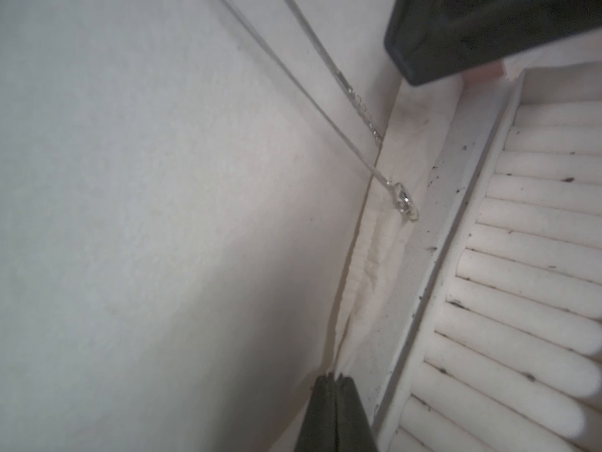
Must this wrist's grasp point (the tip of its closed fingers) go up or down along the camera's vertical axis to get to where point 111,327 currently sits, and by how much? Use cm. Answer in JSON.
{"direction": "up", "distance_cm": 3.4}

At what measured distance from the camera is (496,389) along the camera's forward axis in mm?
119

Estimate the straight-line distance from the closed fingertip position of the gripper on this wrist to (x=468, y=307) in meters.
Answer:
0.10

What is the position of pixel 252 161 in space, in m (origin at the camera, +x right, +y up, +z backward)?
(-0.013, 0.016, -0.072)

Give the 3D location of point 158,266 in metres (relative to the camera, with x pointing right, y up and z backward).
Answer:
(-0.033, -0.009, -0.062)

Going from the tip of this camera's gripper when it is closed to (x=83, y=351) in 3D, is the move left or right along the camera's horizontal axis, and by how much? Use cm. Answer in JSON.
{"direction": "left", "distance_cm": 5.5}

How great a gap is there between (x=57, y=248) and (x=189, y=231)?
0.02m

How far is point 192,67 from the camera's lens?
59 millimetres

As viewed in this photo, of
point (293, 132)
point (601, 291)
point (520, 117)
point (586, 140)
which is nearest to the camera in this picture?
point (293, 132)

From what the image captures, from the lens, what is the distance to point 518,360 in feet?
0.39

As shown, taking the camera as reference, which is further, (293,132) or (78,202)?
(293,132)

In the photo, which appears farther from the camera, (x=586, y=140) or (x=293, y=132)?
(x=586, y=140)

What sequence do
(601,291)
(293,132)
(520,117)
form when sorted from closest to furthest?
(293,132) → (601,291) → (520,117)

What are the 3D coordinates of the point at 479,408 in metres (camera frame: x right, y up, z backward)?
(0.094, -0.090, -0.120)

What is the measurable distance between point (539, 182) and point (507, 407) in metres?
0.12

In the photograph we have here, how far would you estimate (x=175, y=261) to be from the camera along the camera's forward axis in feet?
0.21

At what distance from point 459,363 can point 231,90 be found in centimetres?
16.3

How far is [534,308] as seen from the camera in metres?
0.12

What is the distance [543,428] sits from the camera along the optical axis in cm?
10.6

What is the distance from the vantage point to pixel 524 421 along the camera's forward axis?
0.11 m

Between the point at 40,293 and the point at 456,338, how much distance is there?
17.0 cm

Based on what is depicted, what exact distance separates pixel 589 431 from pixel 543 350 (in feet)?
0.11

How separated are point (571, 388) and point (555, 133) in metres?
0.14

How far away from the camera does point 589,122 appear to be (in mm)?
138

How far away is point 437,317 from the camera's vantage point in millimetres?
143

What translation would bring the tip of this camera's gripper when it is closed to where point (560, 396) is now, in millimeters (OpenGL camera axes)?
(115, -22, -13)
